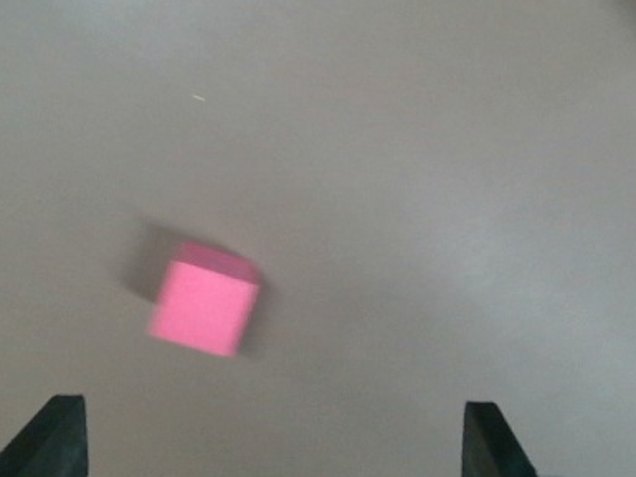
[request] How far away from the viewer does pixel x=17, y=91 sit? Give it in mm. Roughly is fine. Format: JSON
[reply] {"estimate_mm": 474}
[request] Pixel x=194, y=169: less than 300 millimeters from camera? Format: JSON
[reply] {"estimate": false}
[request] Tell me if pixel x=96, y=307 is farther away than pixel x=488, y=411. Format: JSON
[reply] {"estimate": true}
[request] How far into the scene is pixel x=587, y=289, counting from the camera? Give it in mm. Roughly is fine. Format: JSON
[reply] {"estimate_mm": 564}
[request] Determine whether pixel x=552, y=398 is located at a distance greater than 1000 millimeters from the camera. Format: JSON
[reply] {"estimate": false}
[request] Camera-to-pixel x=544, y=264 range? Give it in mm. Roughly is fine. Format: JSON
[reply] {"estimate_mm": 554}
